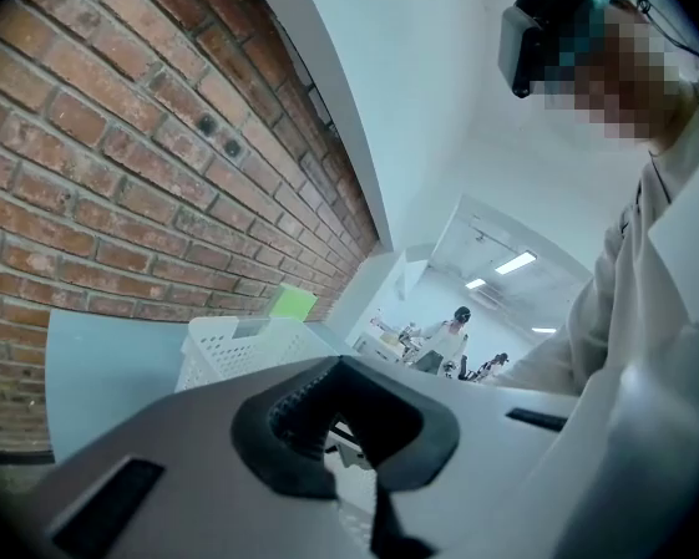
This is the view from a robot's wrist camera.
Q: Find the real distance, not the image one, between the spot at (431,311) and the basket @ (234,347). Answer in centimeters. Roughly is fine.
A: 595 cm
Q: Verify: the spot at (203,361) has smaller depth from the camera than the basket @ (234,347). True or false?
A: true
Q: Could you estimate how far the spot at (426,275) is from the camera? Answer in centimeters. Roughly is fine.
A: 573 cm
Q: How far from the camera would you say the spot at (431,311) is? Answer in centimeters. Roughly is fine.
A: 551 cm
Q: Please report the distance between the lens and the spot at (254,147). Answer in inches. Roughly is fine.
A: 13 in
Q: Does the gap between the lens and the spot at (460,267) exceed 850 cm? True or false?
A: false
